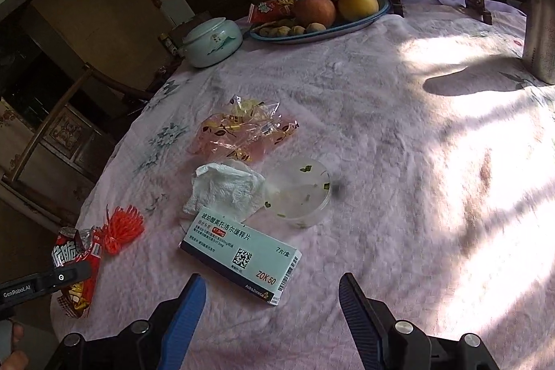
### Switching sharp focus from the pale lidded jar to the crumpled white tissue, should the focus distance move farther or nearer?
nearer

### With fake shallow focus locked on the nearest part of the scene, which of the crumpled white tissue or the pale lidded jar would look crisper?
the crumpled white tissue

